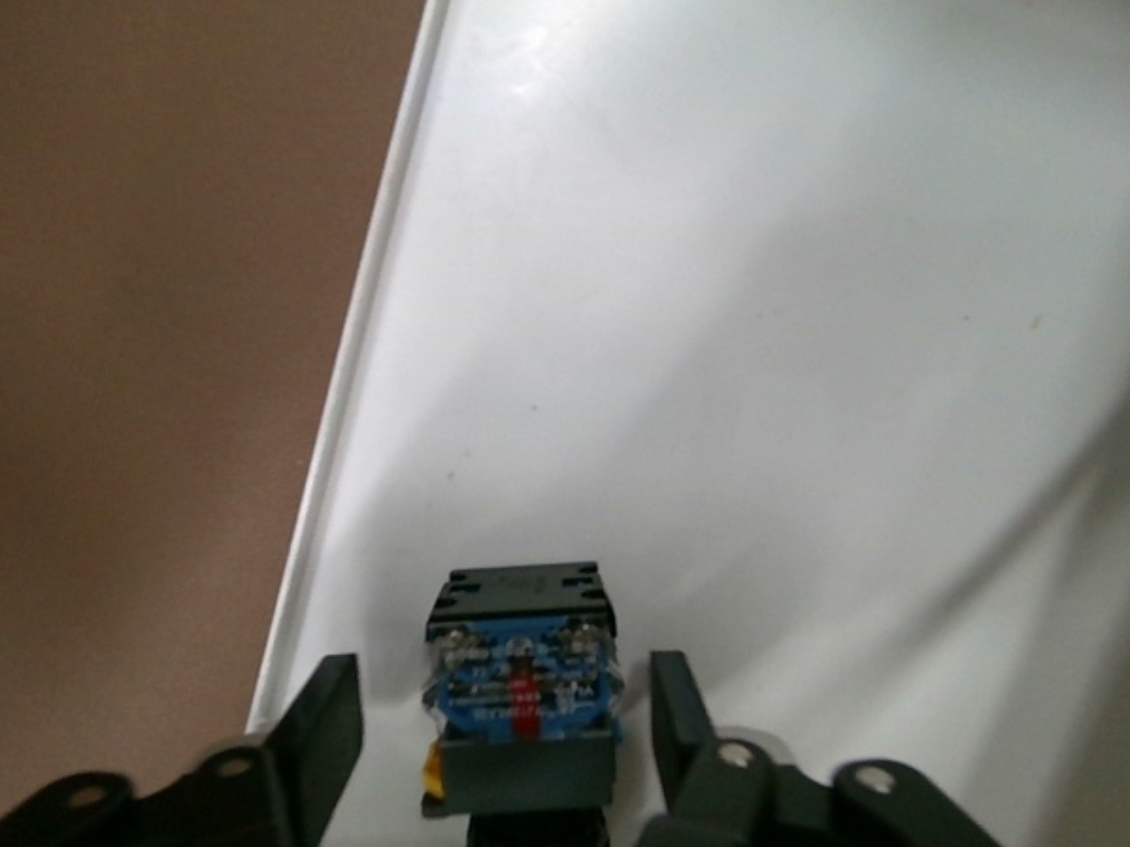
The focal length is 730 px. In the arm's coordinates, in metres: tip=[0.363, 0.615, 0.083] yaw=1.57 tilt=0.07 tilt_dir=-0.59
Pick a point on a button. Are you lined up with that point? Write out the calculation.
Button: at (519, 685)
Going straight down, the gripper lands at: (503, 681)
Offset right in the picture ≈ 0.005 m
Offset up in the picture ≈ 0.014 m
Picture right, in the arm's axes = (cos(yaw), sin(yaw)) = (cos(1.57), sin(1.57)) = (0.001, 1.000)
Picture up, in the arm's axes = (-sin(yaw), cos(yaw)) = (-1.000, 0.001)
Move = offset right × picture right + offset up × picture up = 0.005 × (0.001, 1.000) + 0.014 × (-1.000, 0.001) = (-0.014, 0.005) m
Target = tip + move = (0.363, 0.615) + (-0.014, 0.005) = (0.349, 0.620) m
Distance to move = √((-0.014)² + 0.005²) = 0.015 m
Lined up (within 0.02 m)? 0.015 < 0.02, so yes
